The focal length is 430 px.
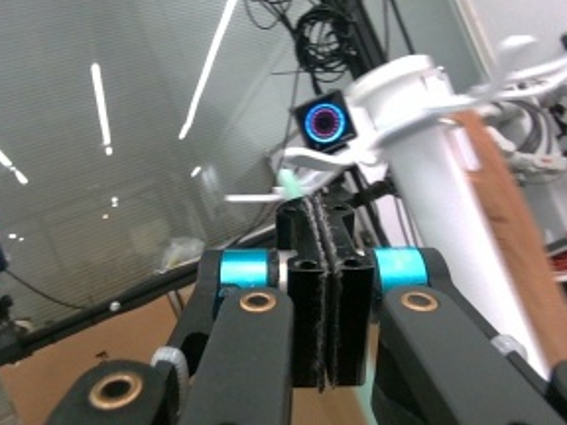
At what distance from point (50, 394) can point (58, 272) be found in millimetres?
912

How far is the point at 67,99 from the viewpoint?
7.734ft

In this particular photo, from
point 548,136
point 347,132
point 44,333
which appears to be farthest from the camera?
point 548,136

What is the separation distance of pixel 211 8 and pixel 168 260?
1.658m

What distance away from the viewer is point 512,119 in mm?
2495

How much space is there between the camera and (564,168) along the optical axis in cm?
232.2

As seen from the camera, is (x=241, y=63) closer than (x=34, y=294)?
No

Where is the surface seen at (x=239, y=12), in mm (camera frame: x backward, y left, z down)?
(-2848, 299, -1332)

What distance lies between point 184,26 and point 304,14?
1.836 meters

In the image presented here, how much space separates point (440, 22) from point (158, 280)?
9.816 feet

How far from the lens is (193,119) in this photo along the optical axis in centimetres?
263.9

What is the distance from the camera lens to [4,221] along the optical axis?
215.8 centimetres

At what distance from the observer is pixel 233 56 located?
2790mm

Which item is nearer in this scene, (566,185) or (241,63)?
(566,185)

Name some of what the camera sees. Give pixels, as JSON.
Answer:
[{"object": "mint-green utensil", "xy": [290, 187]}]

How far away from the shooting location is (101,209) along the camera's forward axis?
7.739ft

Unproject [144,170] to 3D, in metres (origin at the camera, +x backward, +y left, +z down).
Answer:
(-2.483, 0.817, -0.248)

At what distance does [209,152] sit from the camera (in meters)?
2.653
